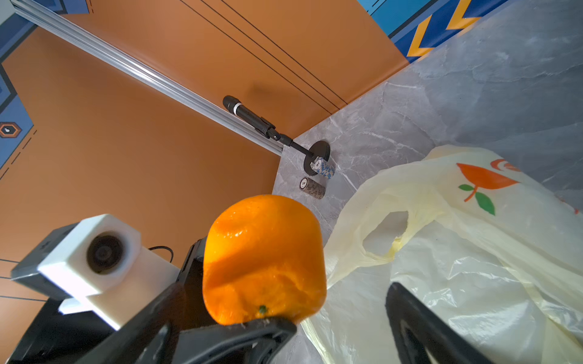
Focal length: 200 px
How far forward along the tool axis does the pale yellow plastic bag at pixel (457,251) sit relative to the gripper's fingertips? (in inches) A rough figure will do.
6in
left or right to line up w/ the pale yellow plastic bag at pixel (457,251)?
Right
